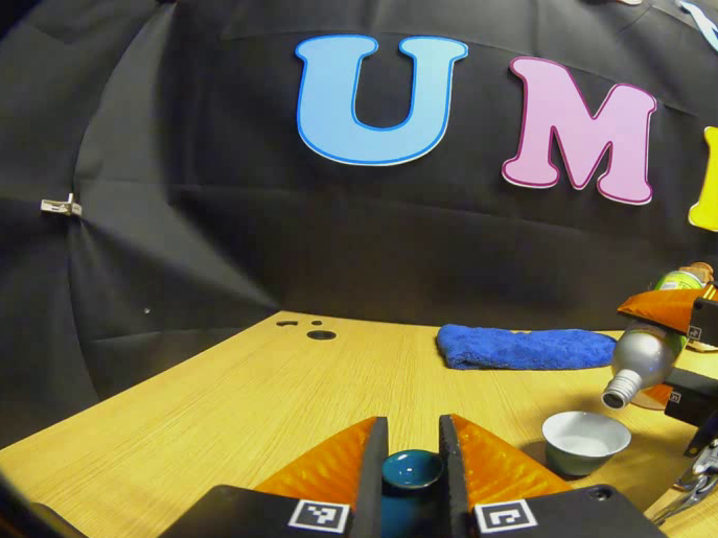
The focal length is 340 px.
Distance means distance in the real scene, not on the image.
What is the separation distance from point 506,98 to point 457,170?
0.20 metres

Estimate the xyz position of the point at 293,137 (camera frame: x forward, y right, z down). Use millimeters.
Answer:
(588, -133, -283)

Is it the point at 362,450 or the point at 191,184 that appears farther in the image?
the point at 191,184

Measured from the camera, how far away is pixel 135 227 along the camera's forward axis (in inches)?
23.40

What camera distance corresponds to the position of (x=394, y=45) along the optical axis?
524mm

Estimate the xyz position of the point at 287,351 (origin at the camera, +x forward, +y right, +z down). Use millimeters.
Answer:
(510, -116, 147)

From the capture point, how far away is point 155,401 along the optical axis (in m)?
0.28

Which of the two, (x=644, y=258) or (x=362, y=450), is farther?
(x=644, y=258)

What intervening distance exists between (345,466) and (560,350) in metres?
0.52

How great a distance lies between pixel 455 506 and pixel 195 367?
41.8 centimetres

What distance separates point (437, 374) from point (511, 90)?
23.91 inches

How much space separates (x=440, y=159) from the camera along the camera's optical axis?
1.898 feet

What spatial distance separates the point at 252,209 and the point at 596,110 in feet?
2.47

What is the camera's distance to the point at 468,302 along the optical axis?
0.66 metres

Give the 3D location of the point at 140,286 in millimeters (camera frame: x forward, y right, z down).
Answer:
(604, -470, 42)

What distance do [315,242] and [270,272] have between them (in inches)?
5.01

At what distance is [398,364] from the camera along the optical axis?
1.607 ft

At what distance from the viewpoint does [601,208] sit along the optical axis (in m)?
0.55

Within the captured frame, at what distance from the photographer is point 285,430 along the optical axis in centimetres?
27.9

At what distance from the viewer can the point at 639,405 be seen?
0.28 meters

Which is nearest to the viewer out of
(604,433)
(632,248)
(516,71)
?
(604,433)

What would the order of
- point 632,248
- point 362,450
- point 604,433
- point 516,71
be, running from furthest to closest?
1. point 632,248
2. point 516,71
3. point 604,433
4. point 362,450
